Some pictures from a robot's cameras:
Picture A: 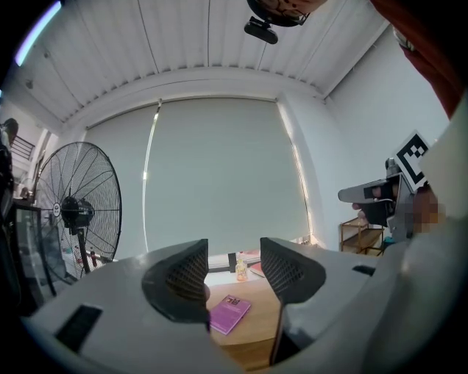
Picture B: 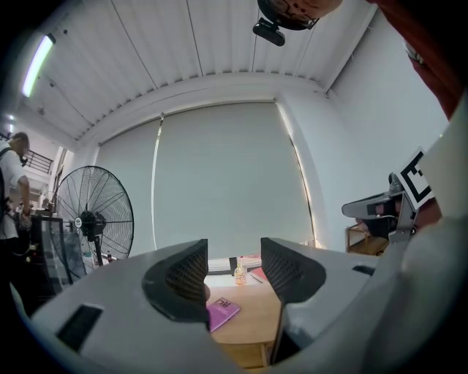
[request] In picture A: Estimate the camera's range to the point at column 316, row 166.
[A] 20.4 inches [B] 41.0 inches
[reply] [B]
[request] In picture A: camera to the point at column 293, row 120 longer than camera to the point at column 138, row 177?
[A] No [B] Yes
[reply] [B]
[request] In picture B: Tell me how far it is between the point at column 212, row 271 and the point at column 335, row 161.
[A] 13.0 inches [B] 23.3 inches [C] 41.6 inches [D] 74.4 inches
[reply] [D]
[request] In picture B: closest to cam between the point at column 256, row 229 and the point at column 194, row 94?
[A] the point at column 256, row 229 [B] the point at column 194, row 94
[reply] [A]
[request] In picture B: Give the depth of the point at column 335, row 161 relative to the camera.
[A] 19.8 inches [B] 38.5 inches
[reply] [B]
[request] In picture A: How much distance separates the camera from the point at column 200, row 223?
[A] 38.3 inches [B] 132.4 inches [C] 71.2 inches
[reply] [A]
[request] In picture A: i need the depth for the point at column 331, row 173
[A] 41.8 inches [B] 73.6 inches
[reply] [A]
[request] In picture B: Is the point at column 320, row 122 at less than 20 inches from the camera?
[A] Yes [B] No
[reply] [B]
